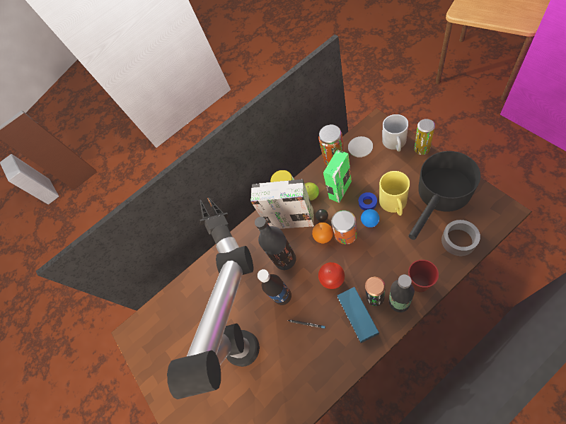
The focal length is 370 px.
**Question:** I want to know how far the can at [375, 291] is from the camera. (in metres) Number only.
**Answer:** 0.98

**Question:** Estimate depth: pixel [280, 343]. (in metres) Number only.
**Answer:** 1.11

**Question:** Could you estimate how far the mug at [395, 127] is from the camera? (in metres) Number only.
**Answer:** 1.33

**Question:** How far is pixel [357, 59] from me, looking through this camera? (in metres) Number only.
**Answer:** 2.52

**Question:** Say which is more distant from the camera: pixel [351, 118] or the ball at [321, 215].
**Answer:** pixel [351, 118]

